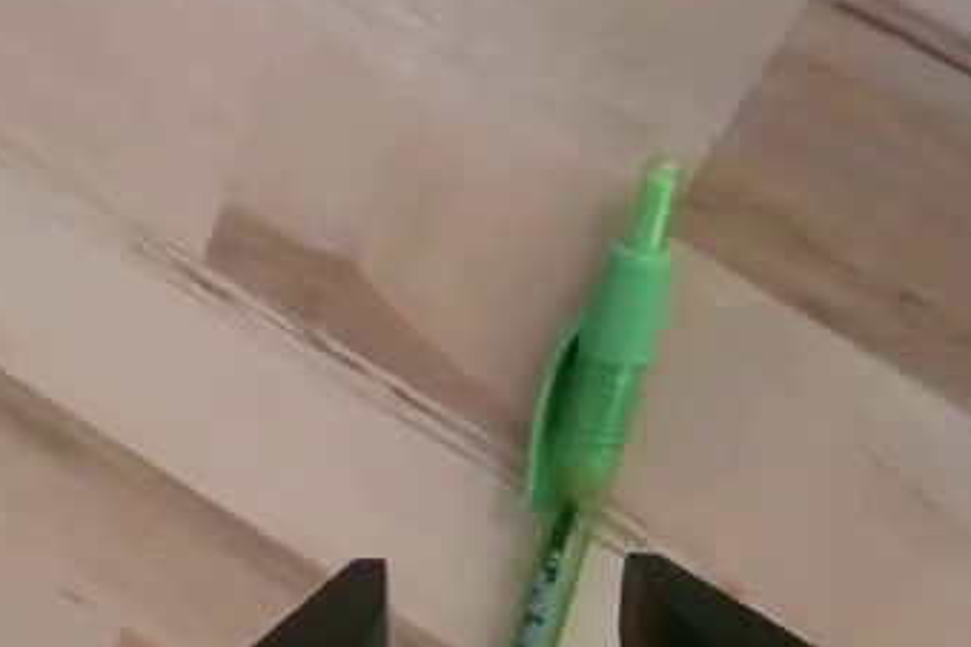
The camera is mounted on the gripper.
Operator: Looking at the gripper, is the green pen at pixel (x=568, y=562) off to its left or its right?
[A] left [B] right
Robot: [B] right
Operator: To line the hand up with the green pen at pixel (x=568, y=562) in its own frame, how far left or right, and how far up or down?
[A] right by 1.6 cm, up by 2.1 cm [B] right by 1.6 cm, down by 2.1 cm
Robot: [B] right by 1.6 cm, down by 2.1 cm
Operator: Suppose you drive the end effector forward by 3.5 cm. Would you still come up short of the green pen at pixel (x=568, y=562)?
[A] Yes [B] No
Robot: [A] Yes
